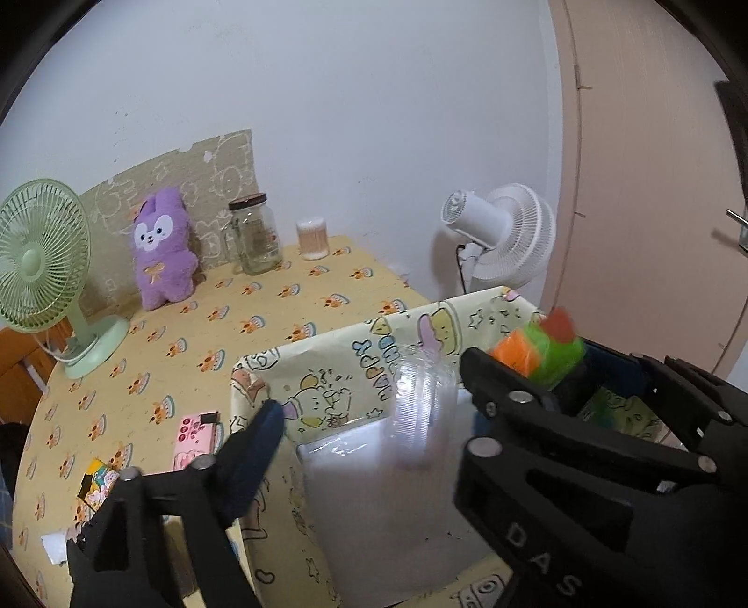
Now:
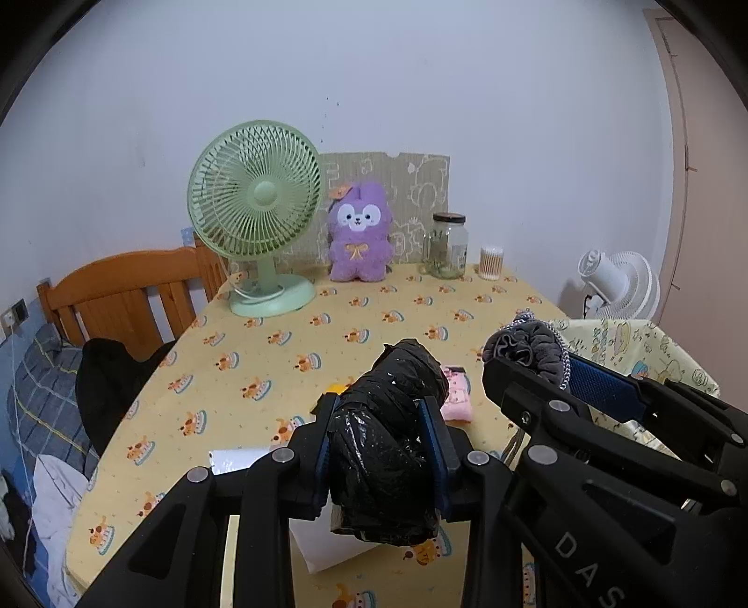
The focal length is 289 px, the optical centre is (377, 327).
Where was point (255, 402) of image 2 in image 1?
[65, 481]
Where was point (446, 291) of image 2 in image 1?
[250, 292]
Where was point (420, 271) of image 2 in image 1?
[235, 271]
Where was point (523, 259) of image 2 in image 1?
[370, 221]
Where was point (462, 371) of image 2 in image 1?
[214, 418]
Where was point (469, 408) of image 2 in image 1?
hidden
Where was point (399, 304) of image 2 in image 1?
[191, 326]
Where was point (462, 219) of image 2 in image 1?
[261, 197]
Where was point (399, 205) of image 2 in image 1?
[202, 202]
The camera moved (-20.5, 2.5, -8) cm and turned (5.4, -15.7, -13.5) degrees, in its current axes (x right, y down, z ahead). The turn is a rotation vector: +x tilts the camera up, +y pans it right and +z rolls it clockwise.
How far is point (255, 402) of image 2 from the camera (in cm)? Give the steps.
In image 1: (65, 481)
Lens distortion: too large to triangulate
Depth by eye ≈ 29.6 cm
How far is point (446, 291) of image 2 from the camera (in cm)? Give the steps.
In image 1: (250, 292)
Lens distortion: too large to triangulate
Depth by eye ≈ 55.9 cm
